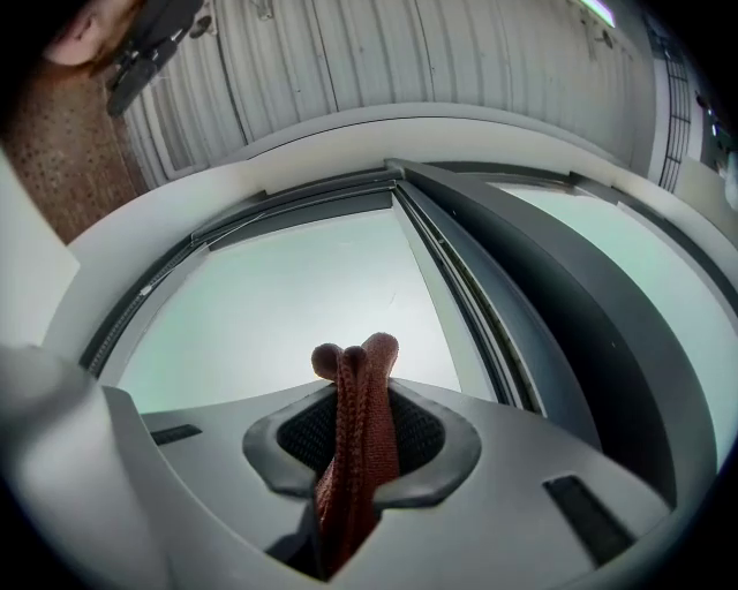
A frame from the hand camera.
**Question:** what depth is the cloth located at 358,426 at
Measure in cm. Leave out the unit.
**Answer:** 7.1

**Question:** what depth is the surface at 302,420 at
Measure in cm. Leave out the unit.
**Answer:** 6.1

**Question:** what depth is the surface at 258,347 at
Measure in cm. Leave out the unit.
**Answer:** 21.4

